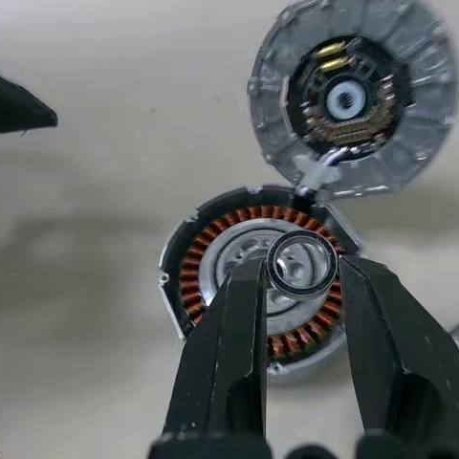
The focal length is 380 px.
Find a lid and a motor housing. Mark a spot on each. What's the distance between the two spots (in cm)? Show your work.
Lid: at (355, 97), depth ≈ 16.4 cm
Motor housing: at (210, 272), depth ≈ 17.2 cm
Offset in the image plane ≈ 10.1 cm
Depth offset = 17.2 − 16.4 = 0.8 cm
Total distance = √(offset in the image plane² + depth offset²) = √(10.1² + 0.8²) = 10.1 cm
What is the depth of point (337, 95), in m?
0.166
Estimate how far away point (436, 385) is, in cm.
6.0
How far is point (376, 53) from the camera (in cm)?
15.4
